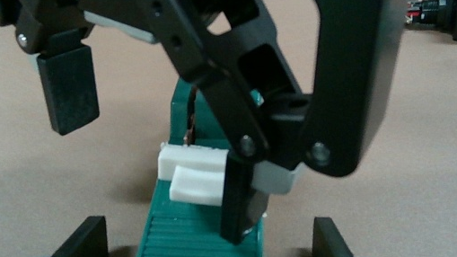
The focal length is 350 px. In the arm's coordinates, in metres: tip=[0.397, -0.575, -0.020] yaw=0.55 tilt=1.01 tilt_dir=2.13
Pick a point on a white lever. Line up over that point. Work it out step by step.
White lever: at (197, 174)
Going straight down, the gripper lands at: (209, 237)
Offset right in the image: about 0.000 m
Offset up in the image: about -0.009 m, after correcting for the viewing angle (in raw pixels, the point is above the landing spot)
Image right, in the arm's axes = (cos(yaw), sin(yaw)) = (cos(0.55), sin(0.55)) = (0.853, 0.523)
Image up, in the arm's axes = (-sin(yaw), cos(yaw)) = (-0.523, 0.853)
Move = offset right * image right + offset up * image up = 0.000 * (0.853, 0.523) + (-0.009) * (-0.523, 0.853) = (0.005, -0.008) m
Target = tip + move = (0.397, -0.575) + (0.005, -0.008) = (0.402, -0.583) m
Distance to move = sqrt(0.005^2 + (-0.008)^2) = 0.009 m
Lined up before the move (within 0.02 m)? 0.009 < 0.02, so yes
